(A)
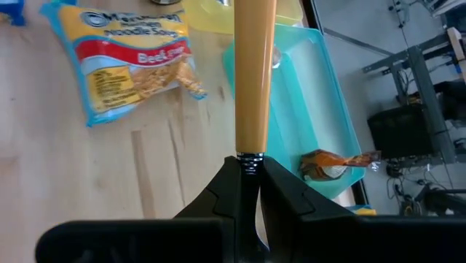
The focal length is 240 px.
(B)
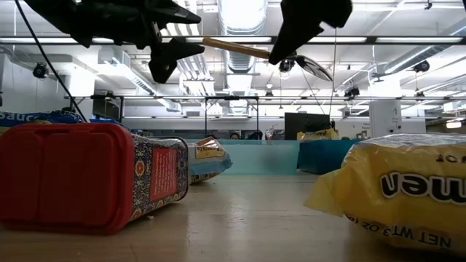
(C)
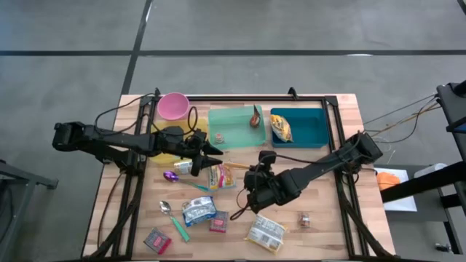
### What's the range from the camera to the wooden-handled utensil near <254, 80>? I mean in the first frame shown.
About 0.098 meters from the camera.

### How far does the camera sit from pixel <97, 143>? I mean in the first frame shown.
About 0.224 meters.

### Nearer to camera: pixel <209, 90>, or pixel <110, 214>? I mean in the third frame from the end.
The closer one is pixel <110, 214>.

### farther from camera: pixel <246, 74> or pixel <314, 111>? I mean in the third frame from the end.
pixel <314, 111>

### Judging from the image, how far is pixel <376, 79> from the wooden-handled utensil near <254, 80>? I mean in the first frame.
3.555 meters or so.

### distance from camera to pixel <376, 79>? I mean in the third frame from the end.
Its depth is about 3.059 meters.

